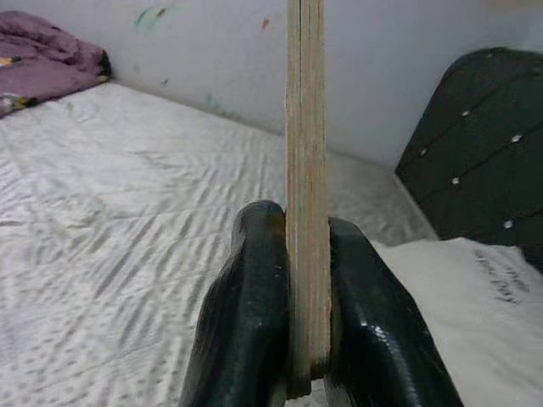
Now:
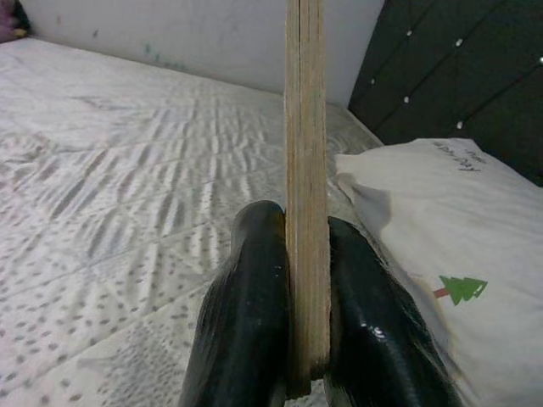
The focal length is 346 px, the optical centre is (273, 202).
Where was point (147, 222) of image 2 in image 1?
[177, 309]
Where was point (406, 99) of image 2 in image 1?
[456, 181]
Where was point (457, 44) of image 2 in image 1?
[515, 139]
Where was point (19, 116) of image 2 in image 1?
[86, 174]
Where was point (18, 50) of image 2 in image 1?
[97, 97]
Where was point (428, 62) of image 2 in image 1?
[482, 149]
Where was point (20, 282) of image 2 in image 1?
[57, 371]
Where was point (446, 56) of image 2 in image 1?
[502, 148]
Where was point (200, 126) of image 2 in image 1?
[244, 190]
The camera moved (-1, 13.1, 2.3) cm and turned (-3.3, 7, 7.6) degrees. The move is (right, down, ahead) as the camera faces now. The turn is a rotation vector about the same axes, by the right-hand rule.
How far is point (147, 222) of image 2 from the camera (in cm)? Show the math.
Match in image 1: (177, 309)
Lens distortion: small
With the camera's turn undone = (177, 309) rotated by (3.3, -7, -7.6) degrees = (146, 306)
Disparity in y = 306 - 222 = 84 px
Pixels from centre = 306 - 202 = 104 px
Depth = (focal length × move down - pixels from centre × move ahead) / disparity = (346 × 13.1 - 104 × 2.3) / 84 = (4532.6 - 239.2) / 84 = 4293.4 / 84 = 51.1 cm
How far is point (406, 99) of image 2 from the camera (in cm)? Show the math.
Match in image 1: (456, 181)
Lens distortion: small
With the camera's turn undone = (456, 181) rotated by (3.3, -7, -7.6) degrees = (401, 142)
Disparity in y = 142 - 99 = 43 px
Pixels from centre = 142 - 202 = -60 px
Depth = (focal length × move down - pixels from centre × move ahead) / disparity = (346 × 13.1 - (-60) × 2.3) / 43 = (4532.6 - (-138)) / 43 = 4670.6 / 43 = 108.6 cm
